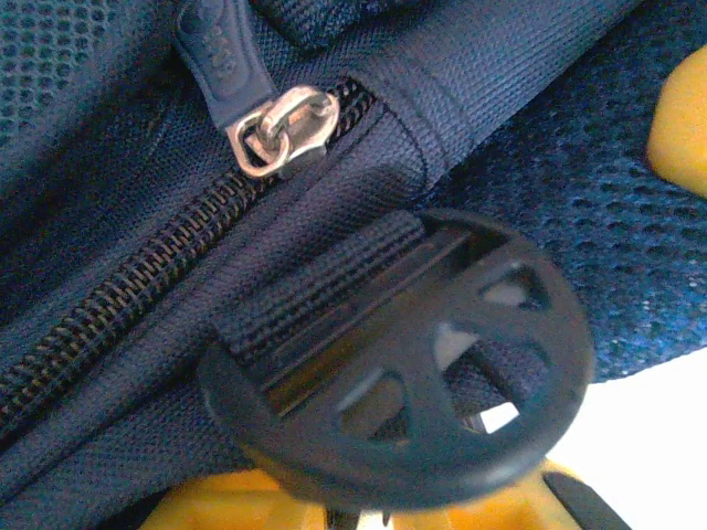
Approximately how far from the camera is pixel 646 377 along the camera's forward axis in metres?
0.109

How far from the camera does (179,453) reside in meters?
0.061

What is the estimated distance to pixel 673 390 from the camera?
109mm

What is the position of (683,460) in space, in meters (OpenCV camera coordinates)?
(0.082, 0.048, 0.107)

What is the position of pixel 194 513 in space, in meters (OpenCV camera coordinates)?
(-0.020, 0.032, 0.056)

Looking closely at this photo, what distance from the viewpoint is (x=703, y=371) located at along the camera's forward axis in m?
0.110

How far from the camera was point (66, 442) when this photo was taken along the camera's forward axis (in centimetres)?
6.3

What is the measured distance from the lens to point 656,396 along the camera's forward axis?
109 mm

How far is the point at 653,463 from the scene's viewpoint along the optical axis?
107 mm

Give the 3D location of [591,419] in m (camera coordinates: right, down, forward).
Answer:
(0.059, 0.038, 0.107)

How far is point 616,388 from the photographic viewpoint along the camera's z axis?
0.108 m

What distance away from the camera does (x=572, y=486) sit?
60 mm

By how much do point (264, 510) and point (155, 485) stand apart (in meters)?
0.016
